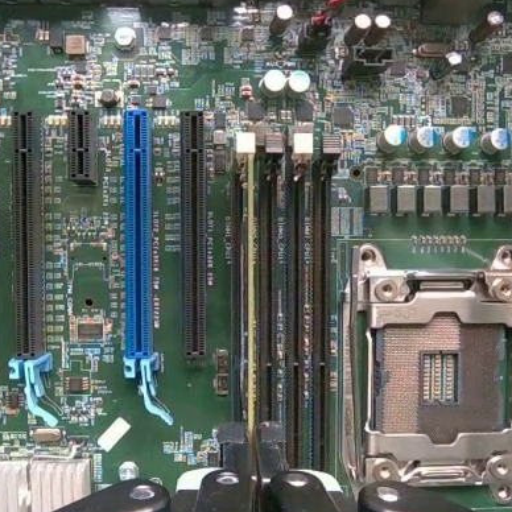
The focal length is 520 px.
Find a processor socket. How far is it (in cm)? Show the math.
Pixel: (436, 379)
Endpoints: (435, 485), (438, 271)
Size in pixels = √((438 - 435)² + (485 - 271)²) = 214 px
True size ≈ 8.3 cm
Distance from the camera = focal length · true size / size in pixels = 520 · 8.3 / 214 = 20.2 cm
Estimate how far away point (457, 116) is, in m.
0.20
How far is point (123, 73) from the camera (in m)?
0.20
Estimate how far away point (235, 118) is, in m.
0.20
